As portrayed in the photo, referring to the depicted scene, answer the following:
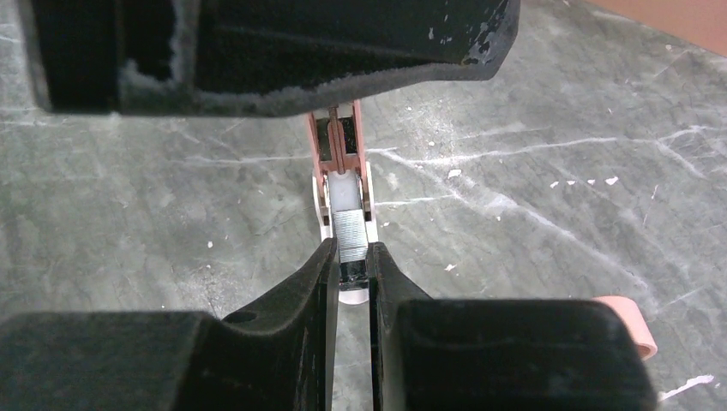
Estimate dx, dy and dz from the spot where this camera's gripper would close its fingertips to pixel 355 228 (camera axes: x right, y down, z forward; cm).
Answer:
(-0.1, -0.8, 0.9)

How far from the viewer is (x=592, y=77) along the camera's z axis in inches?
8.11

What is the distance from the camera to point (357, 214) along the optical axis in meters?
0.161

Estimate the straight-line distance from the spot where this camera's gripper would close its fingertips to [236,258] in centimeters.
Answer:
7.3

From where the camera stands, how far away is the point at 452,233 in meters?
0.188

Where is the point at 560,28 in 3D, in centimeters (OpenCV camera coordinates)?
(11.0, -10.1, 21.3)

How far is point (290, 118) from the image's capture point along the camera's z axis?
0.203 meters

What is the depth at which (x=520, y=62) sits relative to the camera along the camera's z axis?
20.8 cm

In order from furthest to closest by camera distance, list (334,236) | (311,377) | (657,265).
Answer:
1. (657,265)
2. (334,236)
3. (311,377)

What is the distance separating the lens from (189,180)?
7.70 inches

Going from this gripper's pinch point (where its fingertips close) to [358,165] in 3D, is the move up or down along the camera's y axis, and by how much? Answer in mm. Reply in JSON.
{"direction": "up", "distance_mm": 35}

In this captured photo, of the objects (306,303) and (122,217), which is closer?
(306,303)

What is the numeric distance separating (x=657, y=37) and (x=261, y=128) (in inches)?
9.08

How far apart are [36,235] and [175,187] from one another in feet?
0.245

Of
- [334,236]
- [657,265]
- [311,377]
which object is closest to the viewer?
[311,377]

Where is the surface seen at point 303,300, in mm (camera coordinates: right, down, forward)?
(-15, 22, 85)

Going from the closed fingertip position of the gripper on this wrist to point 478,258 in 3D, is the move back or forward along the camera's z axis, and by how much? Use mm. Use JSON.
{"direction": "forward", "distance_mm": 36}

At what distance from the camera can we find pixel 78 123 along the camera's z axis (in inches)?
8.01

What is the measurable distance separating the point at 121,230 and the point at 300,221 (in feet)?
0.305

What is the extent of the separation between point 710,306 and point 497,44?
0.190m

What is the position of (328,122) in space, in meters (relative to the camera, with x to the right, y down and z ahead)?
(-0.017, -0.033, 0.149)

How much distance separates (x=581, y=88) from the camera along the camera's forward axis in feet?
0.672

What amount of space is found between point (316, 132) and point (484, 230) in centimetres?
9.8

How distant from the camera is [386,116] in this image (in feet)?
0.663

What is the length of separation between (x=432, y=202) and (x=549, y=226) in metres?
0.061

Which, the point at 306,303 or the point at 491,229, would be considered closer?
the point at 306,303

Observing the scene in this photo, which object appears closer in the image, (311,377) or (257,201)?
(311,377)
